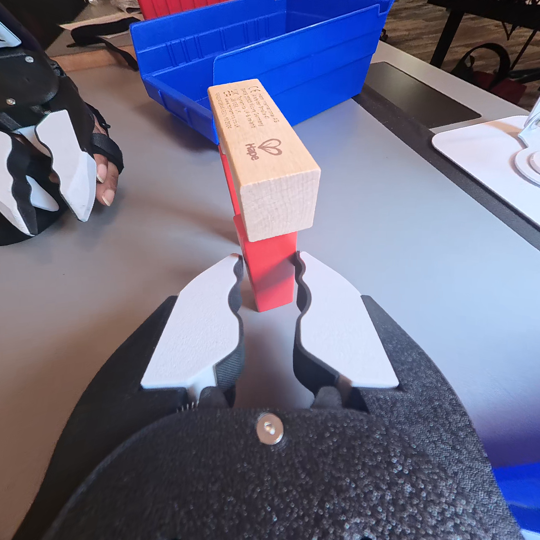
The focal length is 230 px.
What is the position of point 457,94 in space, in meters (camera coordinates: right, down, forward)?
(0.296, -0.277, 0.359)

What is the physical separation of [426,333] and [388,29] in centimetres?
449.5

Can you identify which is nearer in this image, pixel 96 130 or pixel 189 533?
pixel 189 533

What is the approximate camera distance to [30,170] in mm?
215

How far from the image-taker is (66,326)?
0.180m

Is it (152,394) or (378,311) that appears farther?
(378,311)

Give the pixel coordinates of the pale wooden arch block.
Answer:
(263, 152)

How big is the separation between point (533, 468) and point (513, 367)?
2.36 inches

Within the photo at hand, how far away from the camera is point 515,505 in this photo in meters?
0.079

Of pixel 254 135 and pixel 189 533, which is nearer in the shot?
pixel 189 533

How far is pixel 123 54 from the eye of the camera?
0.502 m

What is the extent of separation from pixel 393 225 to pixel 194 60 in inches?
15.81

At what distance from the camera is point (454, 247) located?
201 millimetres

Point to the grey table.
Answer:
(409, 263)

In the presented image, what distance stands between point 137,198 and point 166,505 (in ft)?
0.947

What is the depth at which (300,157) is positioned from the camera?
83 millimetres

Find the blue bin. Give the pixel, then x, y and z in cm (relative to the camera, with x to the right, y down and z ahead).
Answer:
(292, 52), at (2.4, -23.8, 24.8)

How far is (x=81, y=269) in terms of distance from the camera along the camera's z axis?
8.30 inches

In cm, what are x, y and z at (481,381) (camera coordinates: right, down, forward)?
(13.5, 7.1, 14.4)

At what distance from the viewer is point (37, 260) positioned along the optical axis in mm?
219
